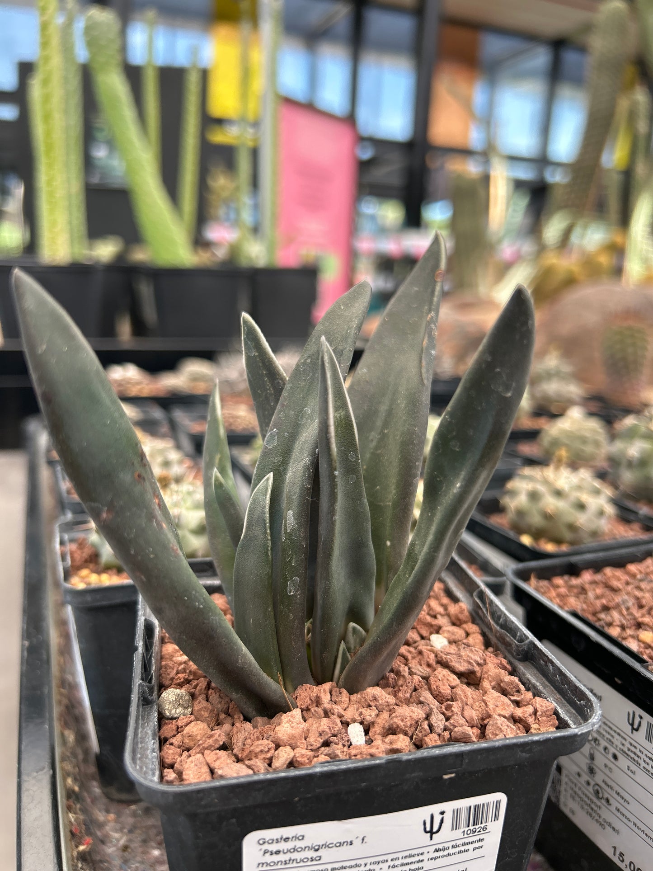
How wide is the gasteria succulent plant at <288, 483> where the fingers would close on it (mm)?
109 mm
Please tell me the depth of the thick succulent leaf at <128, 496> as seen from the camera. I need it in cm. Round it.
21 cm
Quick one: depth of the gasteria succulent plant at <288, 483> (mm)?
244 mm
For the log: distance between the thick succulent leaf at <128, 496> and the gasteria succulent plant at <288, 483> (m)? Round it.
0.05 m
